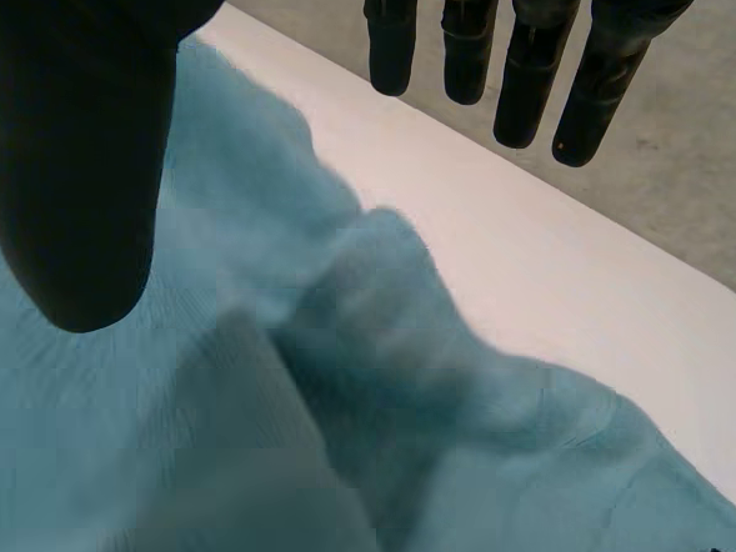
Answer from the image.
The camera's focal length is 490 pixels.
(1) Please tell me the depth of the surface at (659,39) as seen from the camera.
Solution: 58.4 centimetres.
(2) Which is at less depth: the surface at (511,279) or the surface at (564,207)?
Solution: The surface at (511,279).
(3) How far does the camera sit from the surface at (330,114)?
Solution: 59.7 centimetres.
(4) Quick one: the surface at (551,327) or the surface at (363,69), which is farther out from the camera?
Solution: The surface at (363,69).
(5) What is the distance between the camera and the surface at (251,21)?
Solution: 76.5 centimetres.
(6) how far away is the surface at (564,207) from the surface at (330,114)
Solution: 33.4 centimetres.
